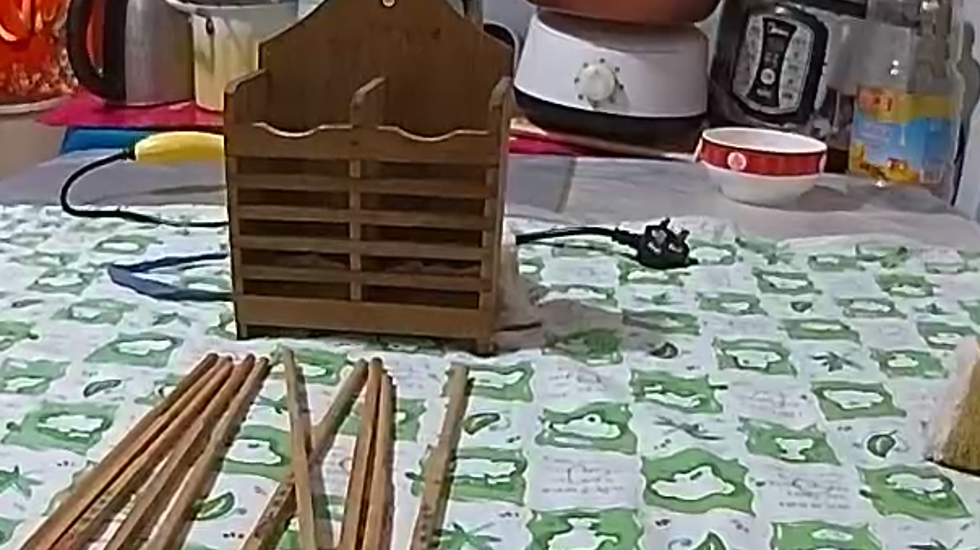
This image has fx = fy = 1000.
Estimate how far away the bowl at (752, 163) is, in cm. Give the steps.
Real size: about 11.3 cm
Edges: (703, 165), (823, 165)
Apparent size = 823 - 703 = 120 px
Depth = focal length * real size / apparent size = 1000 * 11.3 / 120 = 94.2 cm
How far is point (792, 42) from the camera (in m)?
1.05
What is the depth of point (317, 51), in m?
0.53
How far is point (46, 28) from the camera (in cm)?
192.6
